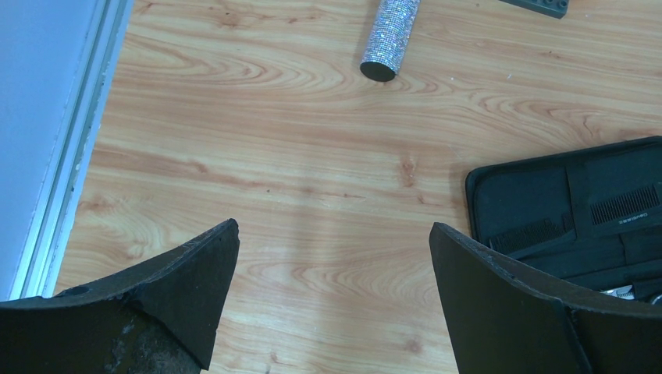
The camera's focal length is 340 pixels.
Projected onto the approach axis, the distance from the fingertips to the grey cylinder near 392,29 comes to 26cm.
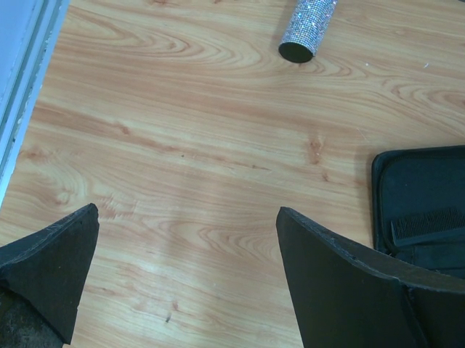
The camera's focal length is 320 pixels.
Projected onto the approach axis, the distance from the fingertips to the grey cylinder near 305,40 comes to 23cm.
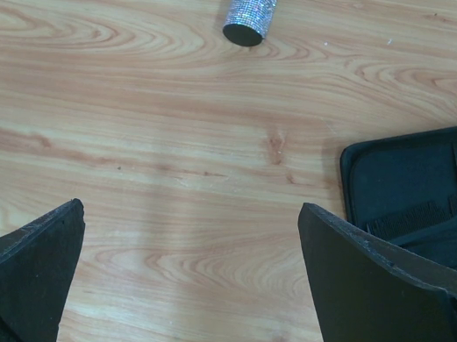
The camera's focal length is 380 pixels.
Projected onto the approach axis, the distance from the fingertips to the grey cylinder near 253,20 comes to 23cm.
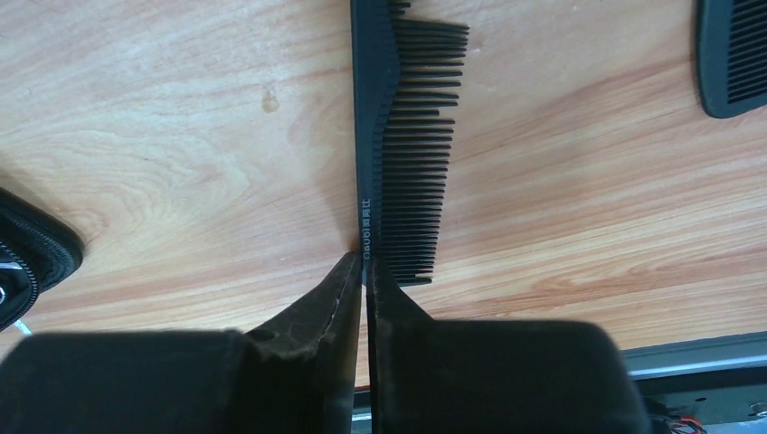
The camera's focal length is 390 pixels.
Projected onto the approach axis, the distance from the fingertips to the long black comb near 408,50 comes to 1cm.
